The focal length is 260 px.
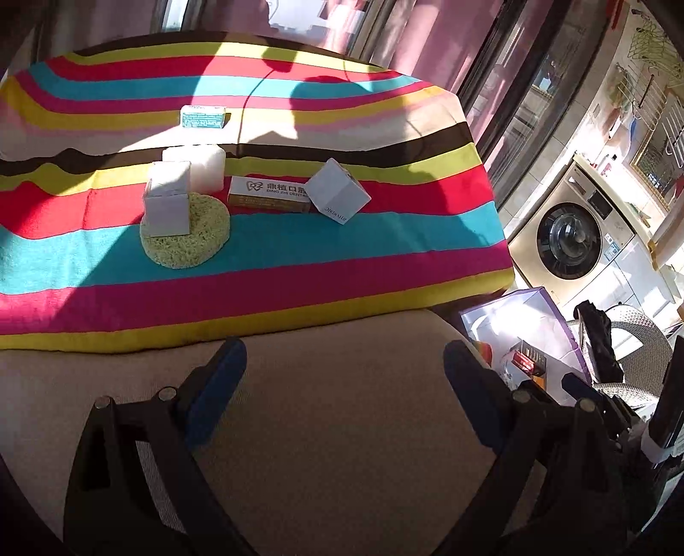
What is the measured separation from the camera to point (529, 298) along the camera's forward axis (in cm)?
42.3

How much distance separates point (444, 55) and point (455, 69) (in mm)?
81

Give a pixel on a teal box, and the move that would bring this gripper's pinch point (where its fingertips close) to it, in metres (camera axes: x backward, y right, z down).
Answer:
(203,116), offset (-0.158, -0.197, -0.245)

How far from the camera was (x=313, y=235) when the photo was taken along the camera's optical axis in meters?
0.229

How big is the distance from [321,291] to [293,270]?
0.027 m

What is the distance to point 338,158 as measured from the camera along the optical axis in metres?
0.347

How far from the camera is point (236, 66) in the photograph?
0.368 metres

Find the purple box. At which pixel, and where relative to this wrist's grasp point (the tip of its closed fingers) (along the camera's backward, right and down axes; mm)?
[526, 334], offset (-299, 367, 100)

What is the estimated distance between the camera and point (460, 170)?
14.56 inches

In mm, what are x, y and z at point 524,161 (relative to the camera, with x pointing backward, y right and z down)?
(-1172, 1035, -607)

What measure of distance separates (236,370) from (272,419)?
46 millimetres

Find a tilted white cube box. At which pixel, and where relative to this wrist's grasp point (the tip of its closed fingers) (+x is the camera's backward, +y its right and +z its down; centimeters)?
[338, 197], offset (-9.0, -0.5, -9.4)

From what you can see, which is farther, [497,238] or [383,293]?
[497,238]

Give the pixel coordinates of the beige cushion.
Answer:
(342,428)

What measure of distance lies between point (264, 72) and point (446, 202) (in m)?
0.419

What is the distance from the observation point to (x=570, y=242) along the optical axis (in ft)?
3.900

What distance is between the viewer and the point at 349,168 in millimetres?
338

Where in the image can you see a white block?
(195, 171)

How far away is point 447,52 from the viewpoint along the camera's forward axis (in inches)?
27.59

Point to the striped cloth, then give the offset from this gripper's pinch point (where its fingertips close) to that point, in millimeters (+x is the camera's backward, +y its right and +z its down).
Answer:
(299, 257), offset (-78, -35, -43)

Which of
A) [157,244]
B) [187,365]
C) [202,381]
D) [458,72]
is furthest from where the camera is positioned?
[458,72]

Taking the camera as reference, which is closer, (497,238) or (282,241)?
(282,241)

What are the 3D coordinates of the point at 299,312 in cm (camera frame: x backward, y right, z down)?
(-17.4, -3.0, 3.0)
